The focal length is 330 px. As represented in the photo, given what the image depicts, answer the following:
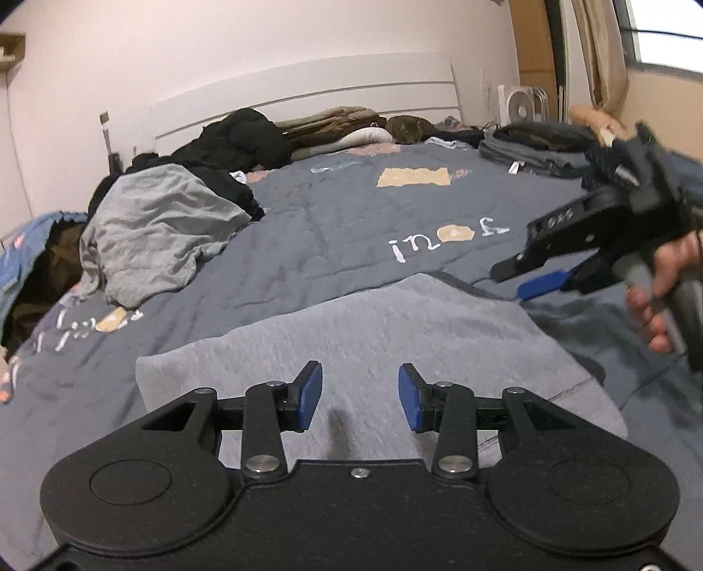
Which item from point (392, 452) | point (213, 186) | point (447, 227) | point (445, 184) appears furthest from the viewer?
point (445, 184)

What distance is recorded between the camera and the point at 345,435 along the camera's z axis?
0.580 feet

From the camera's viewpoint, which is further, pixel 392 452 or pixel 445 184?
pixel 445 184

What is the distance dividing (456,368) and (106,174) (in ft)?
6.61

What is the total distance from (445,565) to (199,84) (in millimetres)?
1863

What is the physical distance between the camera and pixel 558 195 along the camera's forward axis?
1.885 feet

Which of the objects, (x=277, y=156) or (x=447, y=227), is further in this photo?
(x=277, y=156)

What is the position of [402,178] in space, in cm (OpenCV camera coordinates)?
(10.8, -28.5, 81.2)

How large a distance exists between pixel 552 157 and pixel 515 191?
19.6cm

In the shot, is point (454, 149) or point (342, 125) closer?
point (454, 149)

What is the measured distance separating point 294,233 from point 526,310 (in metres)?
0.40

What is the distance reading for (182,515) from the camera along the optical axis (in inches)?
1.56

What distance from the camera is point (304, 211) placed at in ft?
2.22

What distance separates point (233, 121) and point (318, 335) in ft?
4.47

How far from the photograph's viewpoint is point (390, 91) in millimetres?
1516

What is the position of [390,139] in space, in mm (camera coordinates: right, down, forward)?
(132, -664, 1358)

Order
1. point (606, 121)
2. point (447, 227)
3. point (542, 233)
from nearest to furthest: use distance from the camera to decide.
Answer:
point (542, 233)
point (447, 227)
point (606, 121)

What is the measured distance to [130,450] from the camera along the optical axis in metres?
0.05

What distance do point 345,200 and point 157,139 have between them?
1.35 metres

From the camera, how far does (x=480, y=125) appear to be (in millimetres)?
1769

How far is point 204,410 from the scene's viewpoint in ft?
0.26

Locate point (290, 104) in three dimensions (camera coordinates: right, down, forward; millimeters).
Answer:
(-350, -925, 1441)

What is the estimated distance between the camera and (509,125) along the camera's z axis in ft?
2.65
